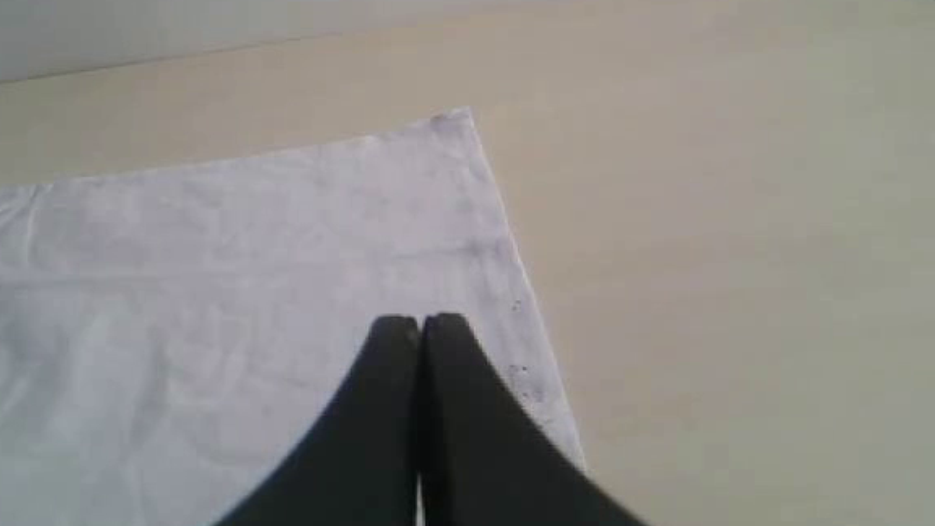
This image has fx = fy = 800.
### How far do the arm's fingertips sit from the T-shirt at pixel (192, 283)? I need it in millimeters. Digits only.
321

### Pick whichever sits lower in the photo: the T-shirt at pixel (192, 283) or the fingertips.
the fingertips

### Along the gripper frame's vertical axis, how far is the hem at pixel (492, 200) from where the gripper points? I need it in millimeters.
down 107

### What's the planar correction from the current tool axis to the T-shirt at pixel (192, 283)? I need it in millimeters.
left 114 and down 135

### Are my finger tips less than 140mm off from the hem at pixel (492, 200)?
no

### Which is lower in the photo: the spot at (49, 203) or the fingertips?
the fingertips

